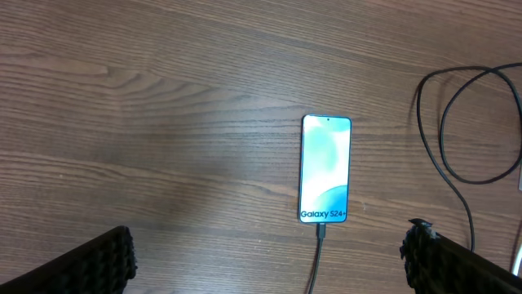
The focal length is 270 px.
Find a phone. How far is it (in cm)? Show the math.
Position in the image: (327, 130)
Edges: (322, 222), (327, 116)
Size in pixels = √((327 − 322)² + (222 − 116)²) = 106 px
Physical size ≈ 15.5 cm
Distance = focal length × physical size / size in pixels = 270 × 15.5 / 106 = 39.5 cm
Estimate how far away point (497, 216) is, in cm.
46.3
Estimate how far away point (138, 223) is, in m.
0.349
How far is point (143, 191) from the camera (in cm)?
34.9
